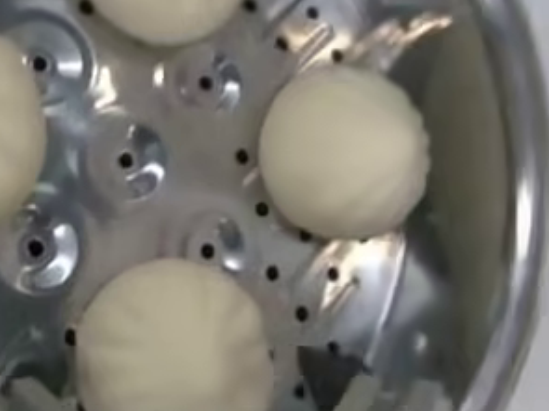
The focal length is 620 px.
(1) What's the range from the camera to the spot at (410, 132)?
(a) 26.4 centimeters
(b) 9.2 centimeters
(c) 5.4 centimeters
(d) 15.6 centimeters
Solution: a
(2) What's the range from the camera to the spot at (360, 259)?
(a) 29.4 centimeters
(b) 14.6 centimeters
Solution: a
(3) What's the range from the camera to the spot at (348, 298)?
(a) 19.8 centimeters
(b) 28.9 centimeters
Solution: b
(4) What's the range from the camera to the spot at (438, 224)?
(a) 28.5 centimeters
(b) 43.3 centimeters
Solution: a
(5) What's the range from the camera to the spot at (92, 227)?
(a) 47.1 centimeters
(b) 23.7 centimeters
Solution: b
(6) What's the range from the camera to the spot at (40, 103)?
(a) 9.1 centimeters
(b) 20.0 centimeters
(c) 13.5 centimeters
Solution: b
